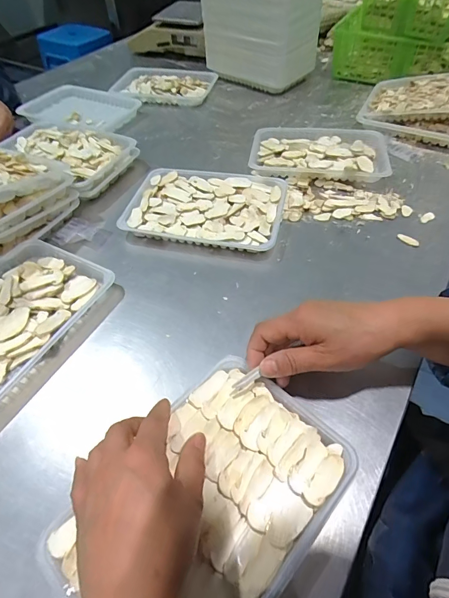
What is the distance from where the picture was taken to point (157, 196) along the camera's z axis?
578mm

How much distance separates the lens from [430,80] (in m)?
0.68

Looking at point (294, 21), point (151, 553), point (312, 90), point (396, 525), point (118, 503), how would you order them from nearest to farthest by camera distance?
point (151, 553), point (118, 503), point (396, 525), point (294, 21), point (312, 90)

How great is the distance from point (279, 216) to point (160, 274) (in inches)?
7.77

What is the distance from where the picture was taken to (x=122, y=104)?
820 millimetres

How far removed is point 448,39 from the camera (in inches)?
29.74

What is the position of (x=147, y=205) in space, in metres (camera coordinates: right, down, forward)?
(-0.121, -0.147, 0.564)

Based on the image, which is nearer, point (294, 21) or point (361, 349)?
point (361, 349)

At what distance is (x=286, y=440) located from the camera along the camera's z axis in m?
0.32

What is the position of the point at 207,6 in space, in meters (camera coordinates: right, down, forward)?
(-0.039, -0.685, 0.839)

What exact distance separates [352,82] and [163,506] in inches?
39.65

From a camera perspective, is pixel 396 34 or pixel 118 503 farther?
pixel 396 34

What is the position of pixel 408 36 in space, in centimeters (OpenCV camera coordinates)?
(39.2, -56.1, 76.6)

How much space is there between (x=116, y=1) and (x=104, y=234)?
2.36 m

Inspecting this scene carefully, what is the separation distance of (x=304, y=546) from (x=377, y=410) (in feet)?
0.49

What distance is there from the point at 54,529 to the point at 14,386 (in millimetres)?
167

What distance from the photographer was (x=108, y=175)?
2.032 feet

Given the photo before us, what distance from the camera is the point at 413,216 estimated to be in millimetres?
550

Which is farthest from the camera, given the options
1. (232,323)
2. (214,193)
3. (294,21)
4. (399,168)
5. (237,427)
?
(294,21)

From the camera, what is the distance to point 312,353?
323 mm

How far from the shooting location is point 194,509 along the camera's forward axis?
0.774ft

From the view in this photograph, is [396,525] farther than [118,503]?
Yes

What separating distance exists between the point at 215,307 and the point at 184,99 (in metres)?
0.63
